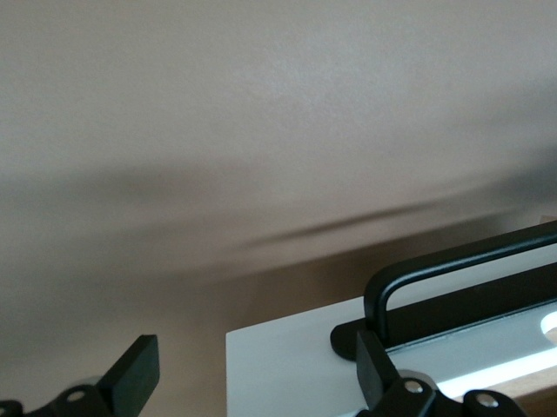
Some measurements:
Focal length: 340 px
My fingers reach the handle at pixel (420, 268) once I move 7 centimetres to the right, 4 centimetres up and 1 centimetre back.
